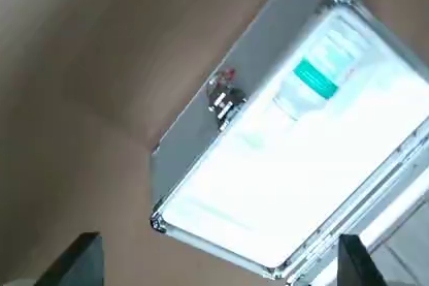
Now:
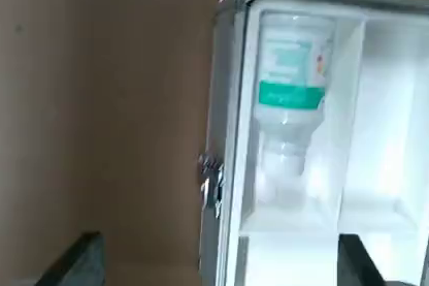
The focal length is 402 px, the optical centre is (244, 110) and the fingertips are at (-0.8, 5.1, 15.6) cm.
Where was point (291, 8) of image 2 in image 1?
[355, 25]
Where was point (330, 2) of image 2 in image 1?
[378, 35]
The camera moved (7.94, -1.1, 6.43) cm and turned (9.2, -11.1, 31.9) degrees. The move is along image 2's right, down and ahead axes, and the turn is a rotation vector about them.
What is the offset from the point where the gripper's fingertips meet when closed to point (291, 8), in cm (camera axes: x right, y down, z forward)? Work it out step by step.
Match in image 1: (355, 25)
Lens distortion: small
Corrected for the turn = (355, 25) rotated by (-9.2, 11.1, -31.9) degrees = (387, 16)
Shift in x = 387 − 291 = 96 px
Pixels from centre = 387 − 244 = 143 px
Depth = (focal length × move right − pixels from centre × move ahead) ÷ shift = (402 × 7.94 − 143 × 6.43) ÷ 96 = (3191.88 − 919.49) ÷ 96 = 2272.39 ÷ 96 = 23.7 cm
Right of the camera = (x − centre x) × depth ÷ focal length = (291 − 244) × 23.7 ÷ 402 = 2.8 cm
Down from the camera = (y − centre y) × depth ÷ focal length = (8 − 110) × 23.7 ÷ 402 = -6.0 cm
From the fingertips = (right, down, depth) − fingertips = (2.8, -6.0, 23.7) − (-0.8, 5.1, 15.6) = (3.6, -11.1, 8.1) cm
Is that point where the fingertips would close? no
